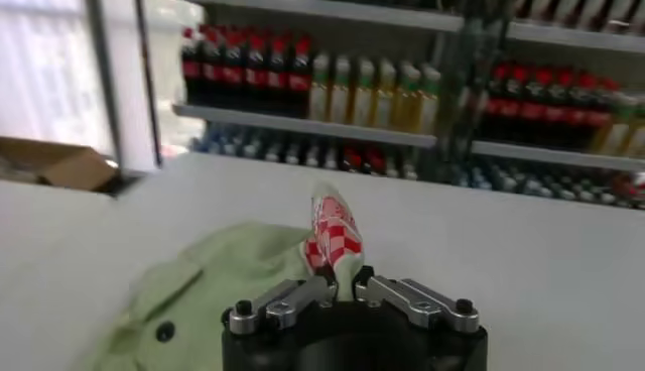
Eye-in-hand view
Input: Work out how much farther point x=626, y=297 lies from the camera than the shirt seen at x=217, y=277 does. No need to be exact.
Output: by 6 cm
Input: From the camera, how far is point x=406, y=65? No need to be exact.
Output: Its depth is about 113 cm.
Input: what is distance of point x=194, y=106 to the camera
No need to be exact.
Output: 111 cm from the camera.
Input: Which is the far one, point x=210, y=142 or point x=625, y=211?
Output: Point x=210, y=142 is further away.
Input: Work out how far point x=159, y=73 is from the camera's viewpoint. No need to be exact.
Output: About 159 cm.
Input: How far off is point x=279, y=88 from whoever took this picture? No need to be exact.
Output: Estimated at 108 cm.
Input: dist the shirt seen at x=217, y=277 to point x=625, y=211? No need to be exact.
Output: roughly 72 cm
